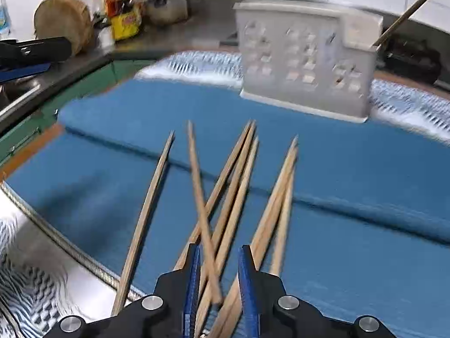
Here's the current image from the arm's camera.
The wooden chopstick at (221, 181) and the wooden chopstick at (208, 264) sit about 0.09 m from each other.
